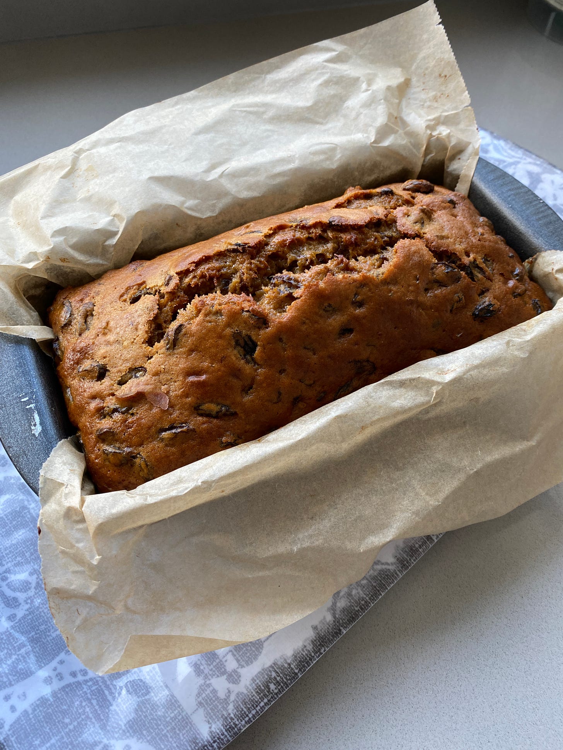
What's the biggest dimension of the fruit tea loaf? A rough figure will do.
200mm

Say the depth of the fruit tea loaf. A rough figure will do.
383mm

